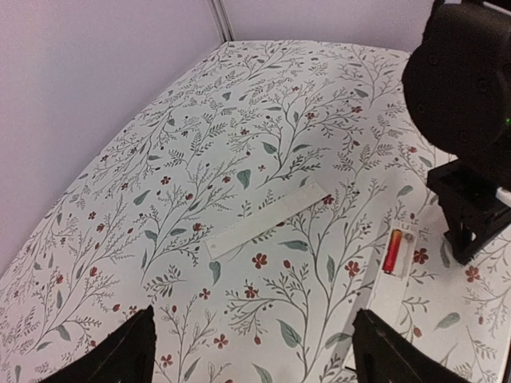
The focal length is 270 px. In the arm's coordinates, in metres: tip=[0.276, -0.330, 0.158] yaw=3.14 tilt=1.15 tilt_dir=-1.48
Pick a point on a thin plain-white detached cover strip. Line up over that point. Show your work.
Thin plain-white detached cover strip: pixel (268, 219)
Where the gripper would land: (292, 355)
Offset right in the image ≈ -0.016 m
Offset up in the image ≈ 0.149 m
Image right, in the arm's axes = (cos(yaw), sin(yaw)) = (cos(3.14), sin(3.14)) = (-1.000, 0.002)
Image up, in the arm's axes = (-sin(yaw), cos(yaw)) = (-0.002, -1.000)
Move = offset right · image right + offset up · image up = -0.016 · (-1.000, 0.002) + 0.149 · (-0.002, -1.000) = (0.016, -0.149) m
Goal = tip + move = (0.276, -0.330) + (0.016, -0.149) = (0.292, -0.479) m
Length of the move = √(0.016² + (-0.149)²) = 0.150 m
Lined up before the move (within 0.02 m)? 0.150 ≥ 0.02, so no
